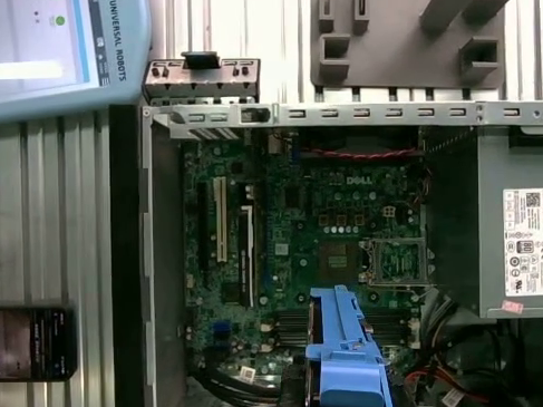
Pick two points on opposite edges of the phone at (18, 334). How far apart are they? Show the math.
True size ≈ 7.8 cm
Edges: (18, 307), (18, 380)
Apparent size = 380 - 307 = 73 px
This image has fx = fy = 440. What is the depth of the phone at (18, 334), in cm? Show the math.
Distance from the camera = focal length × true size / apparent size = 440 × 7.8 / 73 = 47.0 cm
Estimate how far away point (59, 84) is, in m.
0.437
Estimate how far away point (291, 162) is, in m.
0.455
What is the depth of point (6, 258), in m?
0.469
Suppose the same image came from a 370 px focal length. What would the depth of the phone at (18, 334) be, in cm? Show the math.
Distance from the camera = focal length × true size / apparent size = 370 × 7.8 / 73 = 39.5 cm
